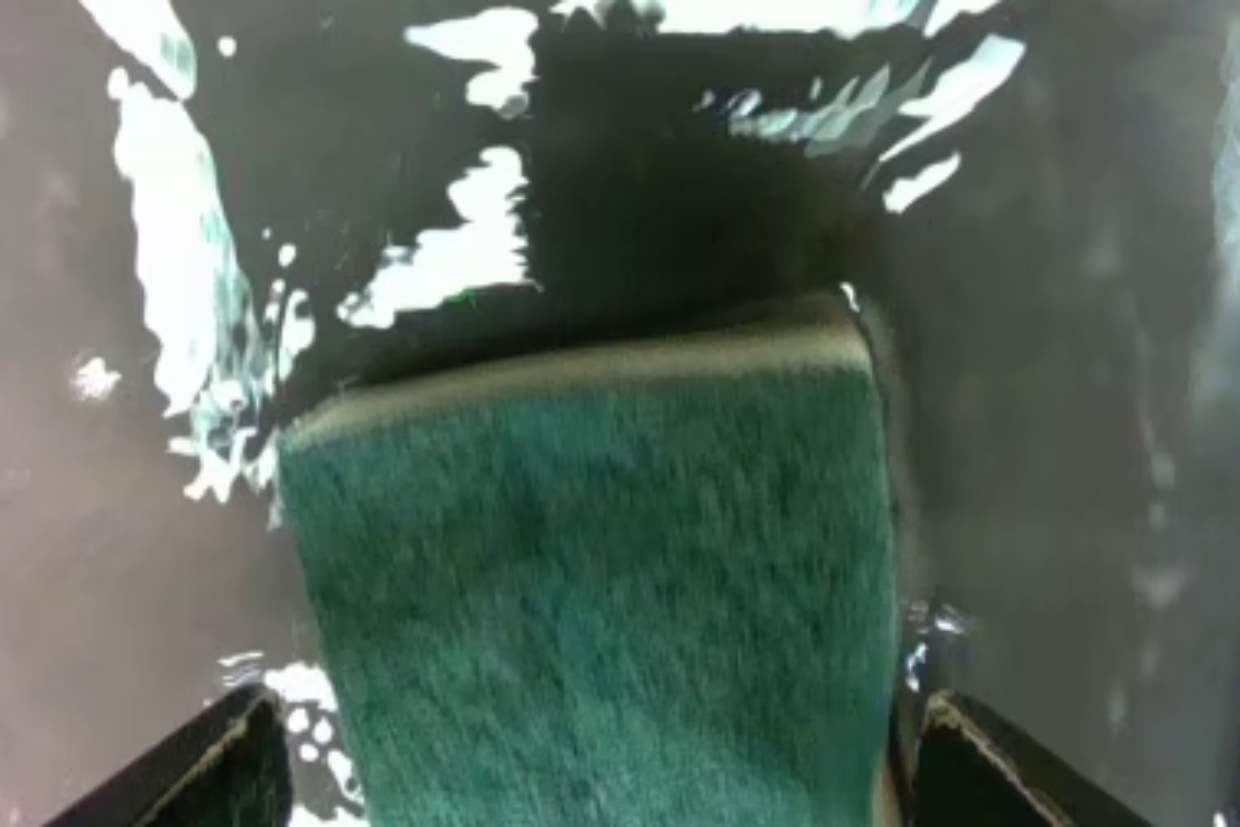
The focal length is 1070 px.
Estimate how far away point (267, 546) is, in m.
0.126
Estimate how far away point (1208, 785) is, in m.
0.126
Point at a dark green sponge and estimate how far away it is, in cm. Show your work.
Position in the image: (588, 520)
Edges: (339, 689), (893, 630)
Size in pixels = √((893 − 339)² + (689 − 630)²) = 557 px
Actual size ≈ 5.1 cm
Distance = focal length × actual size ÷ size in pixels = 1070 × 5.1 ÷ 557 = 9.8 cm
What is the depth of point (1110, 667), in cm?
12.4
